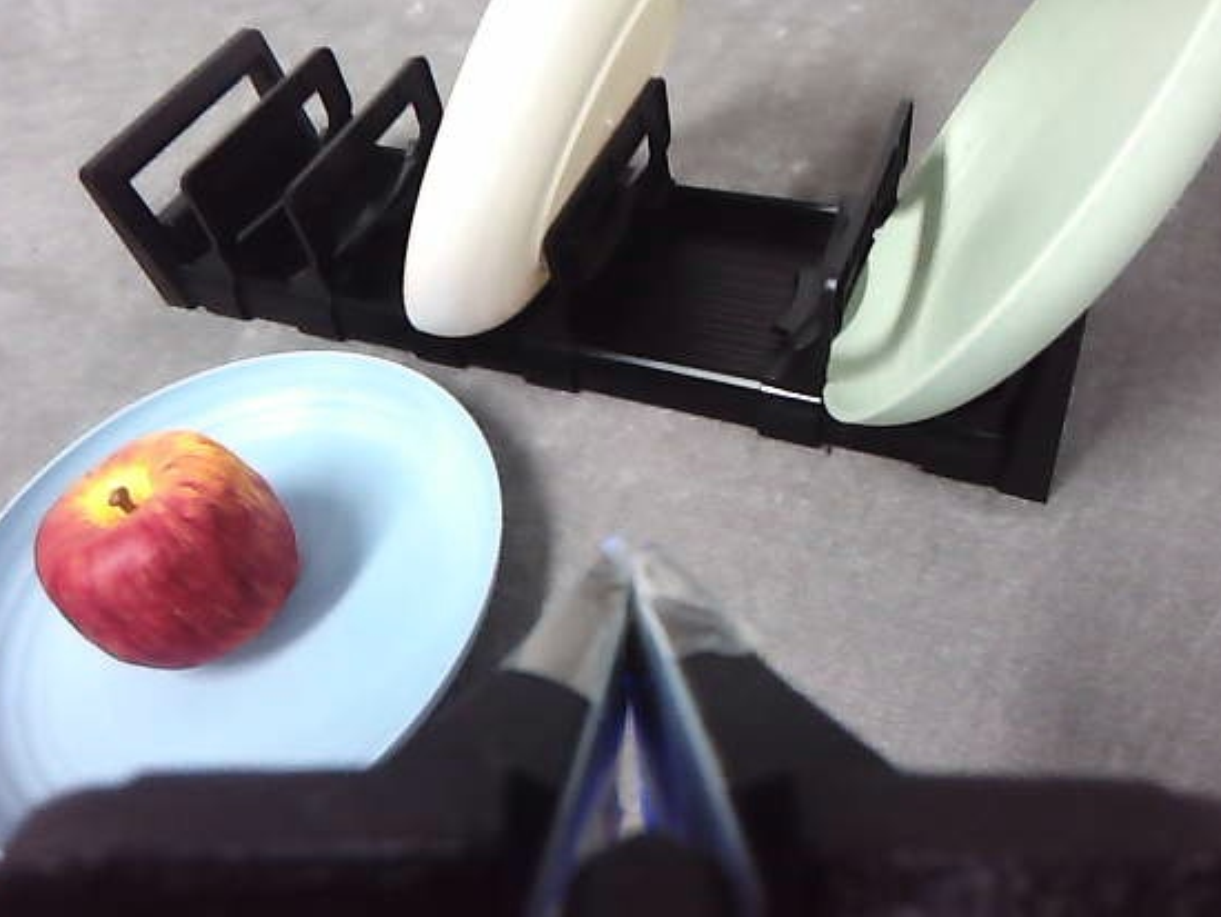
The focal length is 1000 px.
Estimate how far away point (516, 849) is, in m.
0.062
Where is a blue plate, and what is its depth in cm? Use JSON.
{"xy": [382, 522], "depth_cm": 37.1}
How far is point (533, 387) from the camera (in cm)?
40.8
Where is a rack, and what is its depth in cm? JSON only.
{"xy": [682, 309], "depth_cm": 41.6}
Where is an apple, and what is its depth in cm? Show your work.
Pixel: (167, 549)
Opposite edges: (95, 462), (243, 643)
Size in pixels = √((243 - 95)² + (643 - 462)²) = 234 px
Real size ≈ 7.5 cm
Distance from the camera = focal length · real size / size in pixels = 1000 · 7.5 / 234 = 32.1 cm
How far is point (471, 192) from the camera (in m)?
0.282
